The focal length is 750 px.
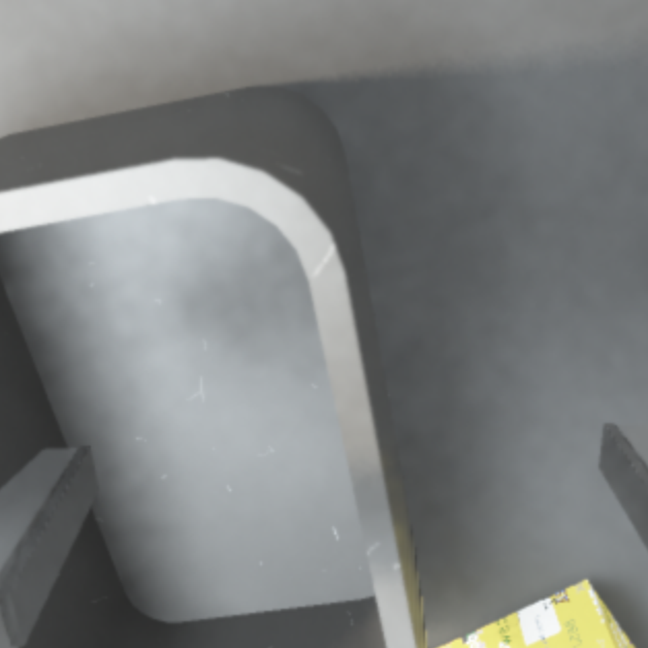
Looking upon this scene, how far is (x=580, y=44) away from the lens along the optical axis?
0.481ft

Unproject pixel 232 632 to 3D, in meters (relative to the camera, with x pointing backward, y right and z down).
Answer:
(-0.199, -0.025, 0.083)

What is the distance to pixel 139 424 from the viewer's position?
18.1cm

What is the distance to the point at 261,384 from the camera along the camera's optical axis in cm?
17.5

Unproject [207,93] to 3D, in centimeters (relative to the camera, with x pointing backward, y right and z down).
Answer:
(-15.2, -2.4, -4.6)

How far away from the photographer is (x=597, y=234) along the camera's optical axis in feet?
0.53

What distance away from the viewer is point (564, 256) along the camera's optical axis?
16.4 centimetres

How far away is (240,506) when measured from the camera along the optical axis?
7.47 inches

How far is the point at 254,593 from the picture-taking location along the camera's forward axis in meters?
0.20

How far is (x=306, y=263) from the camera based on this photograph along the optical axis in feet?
0.29

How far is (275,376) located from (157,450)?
3.6cm
